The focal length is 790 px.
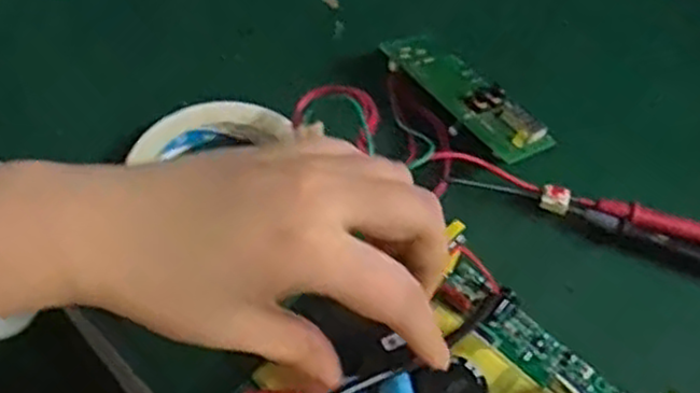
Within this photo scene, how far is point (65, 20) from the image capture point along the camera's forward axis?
20.40 inches

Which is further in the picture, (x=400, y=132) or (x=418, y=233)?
(x=400, y=132)

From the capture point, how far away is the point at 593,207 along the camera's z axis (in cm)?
42.2

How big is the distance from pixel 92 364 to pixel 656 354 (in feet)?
1.368

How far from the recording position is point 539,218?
423 millimetres

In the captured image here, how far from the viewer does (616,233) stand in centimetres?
41.3

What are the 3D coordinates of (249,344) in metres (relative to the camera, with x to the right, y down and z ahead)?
(-0.036, 0.053, 0.284)

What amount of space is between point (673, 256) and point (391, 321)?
7.93 inches

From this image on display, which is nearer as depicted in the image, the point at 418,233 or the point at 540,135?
the point at 418,233

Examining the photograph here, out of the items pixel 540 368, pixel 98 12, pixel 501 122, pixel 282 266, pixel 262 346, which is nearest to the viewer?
pixel 282 266

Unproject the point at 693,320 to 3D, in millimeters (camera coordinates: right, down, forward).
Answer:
(169, 61, 392)

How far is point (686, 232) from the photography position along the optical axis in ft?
1.364

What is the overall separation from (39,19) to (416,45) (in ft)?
0.812

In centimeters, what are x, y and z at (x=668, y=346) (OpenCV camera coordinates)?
(15.5, 7.3, 38.6)

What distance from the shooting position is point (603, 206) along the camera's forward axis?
422 millimetres

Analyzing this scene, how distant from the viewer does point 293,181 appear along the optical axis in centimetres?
26.9

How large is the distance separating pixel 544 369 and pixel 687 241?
0.107 m

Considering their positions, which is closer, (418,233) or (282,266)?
(282,266)

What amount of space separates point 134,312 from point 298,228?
0.065 metres

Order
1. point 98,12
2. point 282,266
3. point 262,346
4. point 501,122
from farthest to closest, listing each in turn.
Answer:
point 98,12
point 501,122
point 262,346
point 282,266

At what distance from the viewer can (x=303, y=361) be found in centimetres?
29.8

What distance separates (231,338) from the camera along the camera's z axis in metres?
0.280

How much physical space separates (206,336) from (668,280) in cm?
24.6
